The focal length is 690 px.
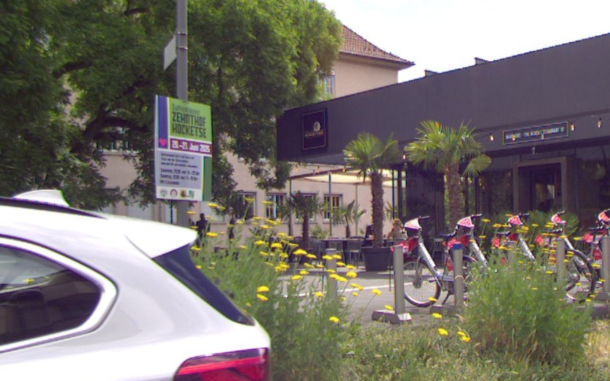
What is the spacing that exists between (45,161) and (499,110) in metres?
10.6

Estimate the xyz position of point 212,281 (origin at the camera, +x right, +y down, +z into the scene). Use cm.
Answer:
(-34, 33, 258)

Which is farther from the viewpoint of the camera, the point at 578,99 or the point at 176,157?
the point at 578,99

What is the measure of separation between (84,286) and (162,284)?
4.72ft

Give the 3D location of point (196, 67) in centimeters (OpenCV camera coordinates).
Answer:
(-229, -251, 1516)

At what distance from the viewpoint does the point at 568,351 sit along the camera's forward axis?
621 cm

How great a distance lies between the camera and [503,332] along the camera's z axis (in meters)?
6.43

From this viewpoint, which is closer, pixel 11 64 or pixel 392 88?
pixel 11 64

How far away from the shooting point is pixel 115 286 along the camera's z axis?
84.9 inches

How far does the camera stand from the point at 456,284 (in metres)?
7.76

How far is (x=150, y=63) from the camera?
14.8m

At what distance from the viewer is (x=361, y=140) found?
54.2 feet

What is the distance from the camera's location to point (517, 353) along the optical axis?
237 inches

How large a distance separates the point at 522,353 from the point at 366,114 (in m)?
12.2

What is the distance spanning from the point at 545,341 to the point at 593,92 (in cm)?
837

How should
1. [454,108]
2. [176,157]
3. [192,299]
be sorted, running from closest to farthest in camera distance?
[192,299] < [176,157] < [454,108]

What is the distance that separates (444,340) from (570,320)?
1174mm

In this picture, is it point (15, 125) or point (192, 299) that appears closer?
point (192, 299)

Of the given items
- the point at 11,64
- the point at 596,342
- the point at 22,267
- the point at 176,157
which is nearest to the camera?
the point at 22,267

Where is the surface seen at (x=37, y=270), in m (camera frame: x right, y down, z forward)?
(-0.73, 0.21, 1.95)

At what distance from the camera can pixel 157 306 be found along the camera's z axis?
2.75 metres

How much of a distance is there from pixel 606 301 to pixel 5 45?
1050 cm

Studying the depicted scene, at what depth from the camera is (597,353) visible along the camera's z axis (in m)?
6.67
